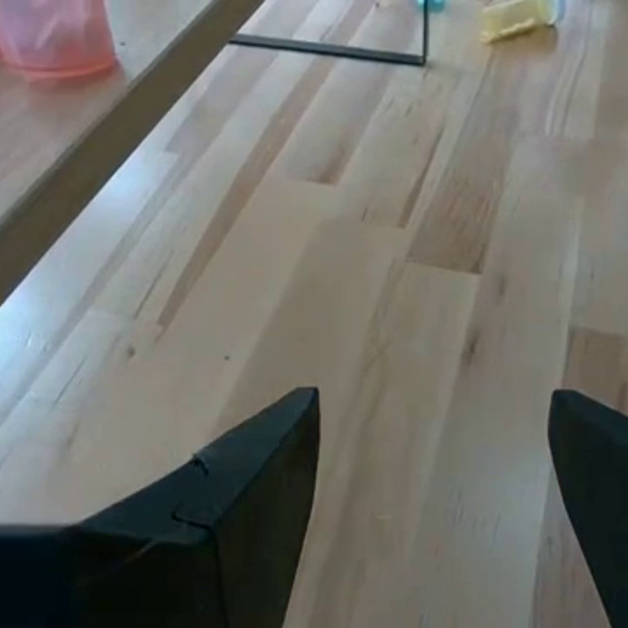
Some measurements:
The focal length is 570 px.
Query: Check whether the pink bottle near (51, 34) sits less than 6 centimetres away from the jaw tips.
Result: No
